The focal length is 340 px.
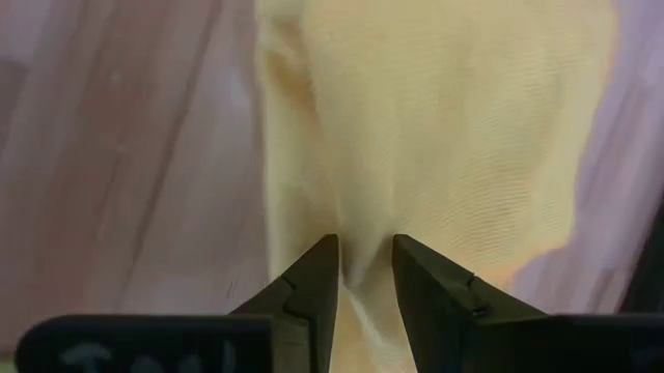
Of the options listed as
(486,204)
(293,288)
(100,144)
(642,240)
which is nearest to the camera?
(293,288)

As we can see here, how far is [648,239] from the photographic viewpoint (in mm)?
249

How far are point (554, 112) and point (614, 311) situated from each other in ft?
0.638

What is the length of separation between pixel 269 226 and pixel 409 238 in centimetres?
4.6

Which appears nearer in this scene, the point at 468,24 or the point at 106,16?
the point at 106,16

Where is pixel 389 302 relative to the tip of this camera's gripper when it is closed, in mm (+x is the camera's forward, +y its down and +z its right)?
(15, 24, 10)

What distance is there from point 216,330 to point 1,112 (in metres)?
0.087

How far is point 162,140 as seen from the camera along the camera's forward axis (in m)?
0.096

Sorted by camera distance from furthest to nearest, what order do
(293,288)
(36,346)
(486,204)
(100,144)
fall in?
(486,204) → (100,144) → (293,288) → (36,346)

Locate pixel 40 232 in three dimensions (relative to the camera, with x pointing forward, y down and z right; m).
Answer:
(0.087, 0.012, -0.077)

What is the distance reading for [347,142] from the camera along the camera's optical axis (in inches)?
4.39

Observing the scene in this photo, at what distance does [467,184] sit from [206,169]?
0.325 ft

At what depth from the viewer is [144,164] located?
0.095 meters

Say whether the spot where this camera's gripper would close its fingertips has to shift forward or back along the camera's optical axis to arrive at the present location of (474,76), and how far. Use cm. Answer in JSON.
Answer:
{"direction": "forward", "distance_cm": 2.2}

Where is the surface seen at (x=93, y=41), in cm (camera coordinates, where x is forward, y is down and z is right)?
(8.5, -3.7, -6.1)

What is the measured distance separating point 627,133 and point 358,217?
206 mm

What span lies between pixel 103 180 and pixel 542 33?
0.173 meters

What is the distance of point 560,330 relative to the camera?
3.8cm

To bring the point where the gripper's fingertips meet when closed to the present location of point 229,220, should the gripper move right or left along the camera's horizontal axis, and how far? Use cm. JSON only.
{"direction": "left", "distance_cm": 4.4}

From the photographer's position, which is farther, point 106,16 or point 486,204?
point 486,204

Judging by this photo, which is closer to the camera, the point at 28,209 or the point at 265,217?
the point at 28,209

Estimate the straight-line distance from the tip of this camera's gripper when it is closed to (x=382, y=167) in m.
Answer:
0.028

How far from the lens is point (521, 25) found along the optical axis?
13.8 centimetres

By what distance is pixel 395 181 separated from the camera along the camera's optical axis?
123 millimetres

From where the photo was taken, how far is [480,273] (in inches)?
5.82

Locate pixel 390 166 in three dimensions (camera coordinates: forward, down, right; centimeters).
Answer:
(12.1, -0.8, 2.1)

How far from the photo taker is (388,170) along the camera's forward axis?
0.120m
